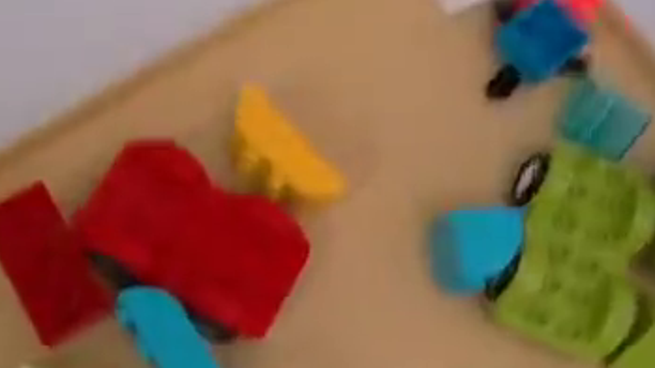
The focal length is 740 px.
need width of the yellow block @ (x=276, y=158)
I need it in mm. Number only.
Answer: 32
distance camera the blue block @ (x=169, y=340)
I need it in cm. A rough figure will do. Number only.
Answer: 29
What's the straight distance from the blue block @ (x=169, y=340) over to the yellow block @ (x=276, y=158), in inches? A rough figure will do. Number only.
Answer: 4
